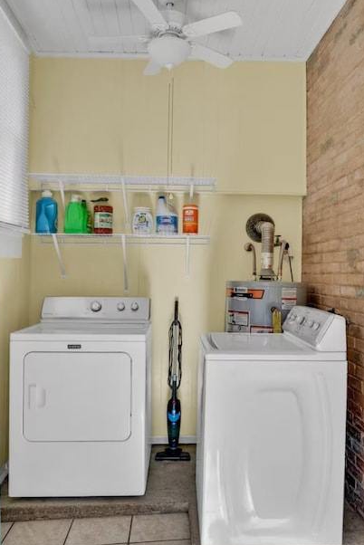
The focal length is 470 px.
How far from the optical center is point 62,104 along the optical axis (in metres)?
3.28

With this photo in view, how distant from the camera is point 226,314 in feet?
10.1

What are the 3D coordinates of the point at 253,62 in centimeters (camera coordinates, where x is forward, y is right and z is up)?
(328, 51, 150)

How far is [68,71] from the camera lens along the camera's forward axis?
3.29 meters

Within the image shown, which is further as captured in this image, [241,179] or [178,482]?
[241,179]

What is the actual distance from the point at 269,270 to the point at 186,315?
2.21 ft

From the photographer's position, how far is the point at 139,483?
2.50 metres

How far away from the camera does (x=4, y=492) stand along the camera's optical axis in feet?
8.55

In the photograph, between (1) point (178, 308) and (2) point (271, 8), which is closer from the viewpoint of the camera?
(2) point (271, 8)

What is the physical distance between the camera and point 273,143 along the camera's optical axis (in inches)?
130

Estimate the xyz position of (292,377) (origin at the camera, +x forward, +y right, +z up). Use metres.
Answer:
(2.05, 0.49, -0.47)

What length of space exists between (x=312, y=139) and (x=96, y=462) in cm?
241

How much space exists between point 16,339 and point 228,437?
1.18 metres

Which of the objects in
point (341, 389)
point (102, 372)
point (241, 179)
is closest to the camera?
point (341, 389)

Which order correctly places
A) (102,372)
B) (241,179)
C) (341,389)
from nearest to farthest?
(341,389) → (102,372) → (241,179)

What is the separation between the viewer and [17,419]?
96.4 inches

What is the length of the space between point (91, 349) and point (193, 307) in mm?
1053

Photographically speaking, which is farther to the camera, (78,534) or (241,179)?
(241,179)

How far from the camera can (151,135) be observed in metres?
3.27

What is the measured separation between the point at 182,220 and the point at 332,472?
6.04 ft

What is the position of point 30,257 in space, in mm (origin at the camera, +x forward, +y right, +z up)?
(3330, -1054, 107)

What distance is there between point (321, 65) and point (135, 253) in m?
1.78

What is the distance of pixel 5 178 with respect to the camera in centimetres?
282
